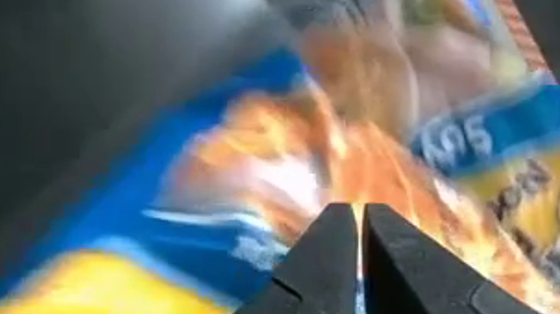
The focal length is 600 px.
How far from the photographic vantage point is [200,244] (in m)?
0.130

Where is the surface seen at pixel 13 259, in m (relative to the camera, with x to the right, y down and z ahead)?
(-0.082, 0.031, 0.191)

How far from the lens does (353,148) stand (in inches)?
6.21

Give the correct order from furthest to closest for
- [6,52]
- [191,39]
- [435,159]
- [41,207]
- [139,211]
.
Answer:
1. [191,39]
2. [6,52]
3. [41,207]
4. [435,159]
5. [139,211]

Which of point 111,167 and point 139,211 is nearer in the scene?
point 139,211

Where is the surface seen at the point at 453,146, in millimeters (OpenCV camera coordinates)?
(48, -3, 165)

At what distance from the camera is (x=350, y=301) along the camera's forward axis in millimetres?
71

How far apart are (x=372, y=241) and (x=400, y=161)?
7.0 cm

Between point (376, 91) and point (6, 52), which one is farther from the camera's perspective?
point (6, 52)

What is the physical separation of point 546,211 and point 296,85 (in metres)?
0.076

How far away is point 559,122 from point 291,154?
75 mm

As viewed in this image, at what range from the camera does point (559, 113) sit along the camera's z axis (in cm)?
16.2

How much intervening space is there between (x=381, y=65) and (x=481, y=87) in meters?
0.030

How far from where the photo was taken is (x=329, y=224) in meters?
0.095

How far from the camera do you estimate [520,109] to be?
0.541 ft

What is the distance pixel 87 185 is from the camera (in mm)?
212

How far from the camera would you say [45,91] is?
0.742 feet

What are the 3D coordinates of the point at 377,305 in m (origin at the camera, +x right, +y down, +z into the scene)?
(0.015, 0.022, 0.090)

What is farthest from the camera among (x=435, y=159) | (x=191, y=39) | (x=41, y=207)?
(x=191, y=39)

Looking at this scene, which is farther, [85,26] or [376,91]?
[85,26]

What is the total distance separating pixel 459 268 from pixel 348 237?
0.058ft

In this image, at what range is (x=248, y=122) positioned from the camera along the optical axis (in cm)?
15.9
